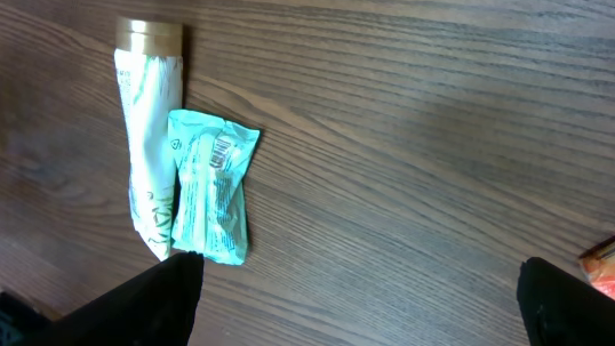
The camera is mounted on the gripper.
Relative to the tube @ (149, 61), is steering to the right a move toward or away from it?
Away from.

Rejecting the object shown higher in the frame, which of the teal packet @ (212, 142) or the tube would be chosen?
The teal packet.

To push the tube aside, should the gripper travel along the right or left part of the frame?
Left.

